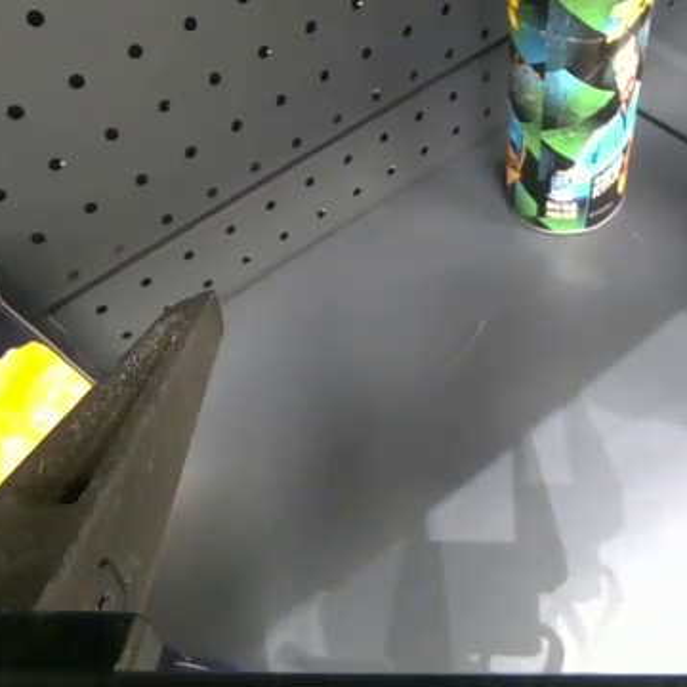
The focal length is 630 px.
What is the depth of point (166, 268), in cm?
31.2
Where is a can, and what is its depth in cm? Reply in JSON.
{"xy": [577, 37], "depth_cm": 25.1}
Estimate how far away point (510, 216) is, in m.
0.364
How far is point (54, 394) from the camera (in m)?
0.270
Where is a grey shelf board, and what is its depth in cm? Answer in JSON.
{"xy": [472, 504], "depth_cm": 27.6}
